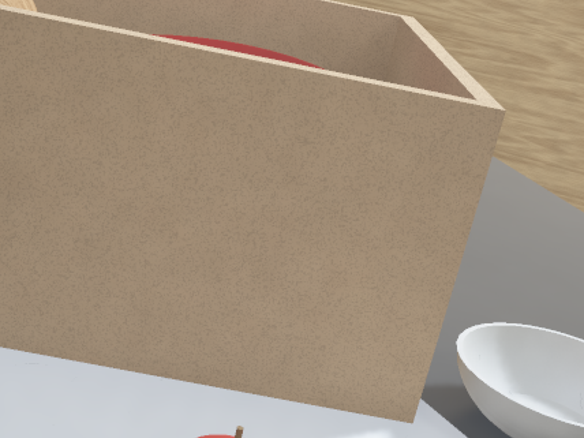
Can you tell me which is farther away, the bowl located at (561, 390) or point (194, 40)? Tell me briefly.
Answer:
The more distant is point (194, 40).
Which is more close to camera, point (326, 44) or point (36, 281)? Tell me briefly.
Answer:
It's point (36, 281).
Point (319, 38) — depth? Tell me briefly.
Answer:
Roughly 75.4 cm from the viewpoint.
